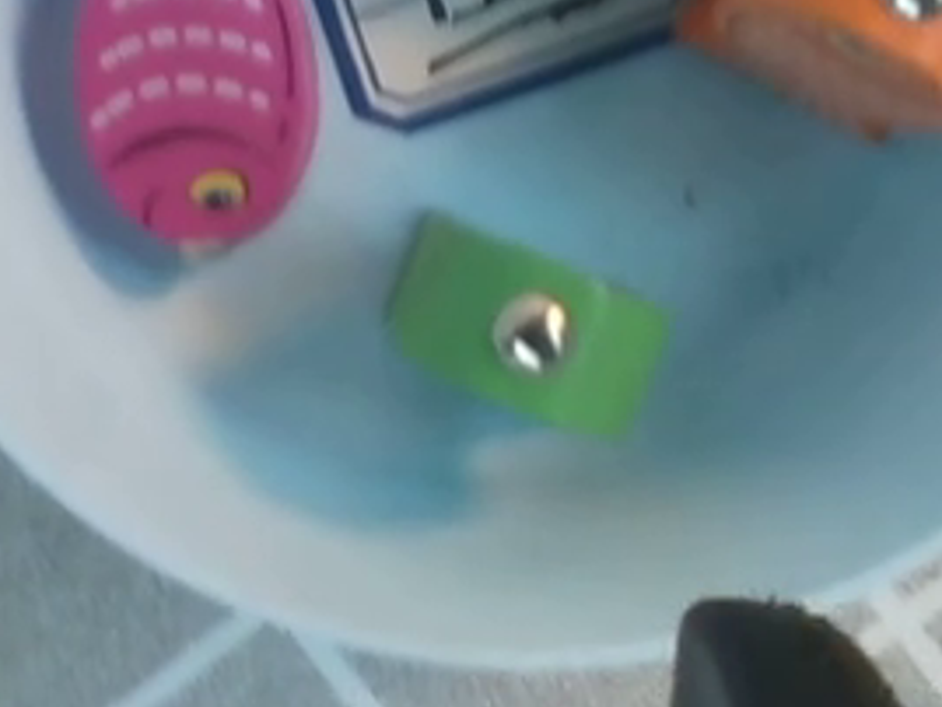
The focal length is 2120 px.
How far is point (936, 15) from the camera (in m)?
0.179
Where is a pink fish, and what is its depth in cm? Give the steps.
Position in the image: (201, 82)
Edge pixels: (78, 44), (308, 28)
Apparent size = sqrt((308 - 78)^2 + (44 - 28)^2) = 231 px
True size: about 2.2 cm
Depth = focal length * true size / apparent size = 2120 * 2.2 / 231 = 20.2 cm
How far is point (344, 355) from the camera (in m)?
0.214
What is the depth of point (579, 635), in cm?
17.3
